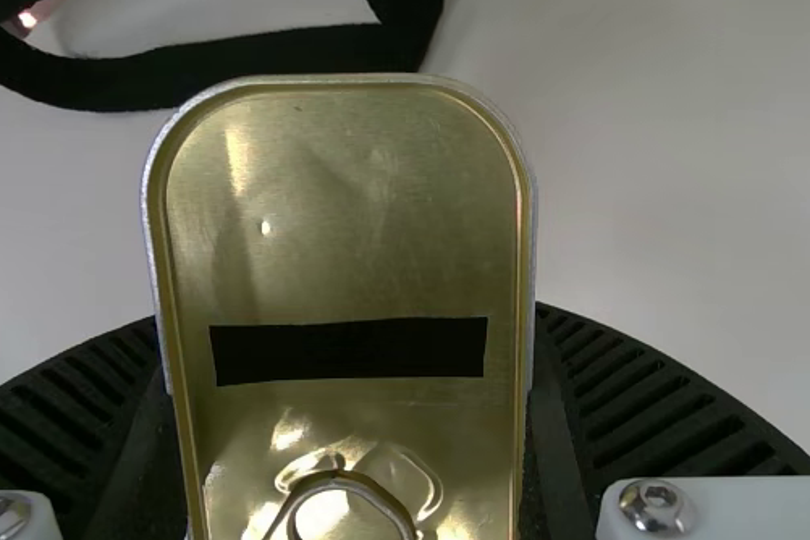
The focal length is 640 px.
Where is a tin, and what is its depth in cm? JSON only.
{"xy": [338, 223], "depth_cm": 9.0}
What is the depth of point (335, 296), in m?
0.092
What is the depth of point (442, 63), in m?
0.250
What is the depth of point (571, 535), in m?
0.068
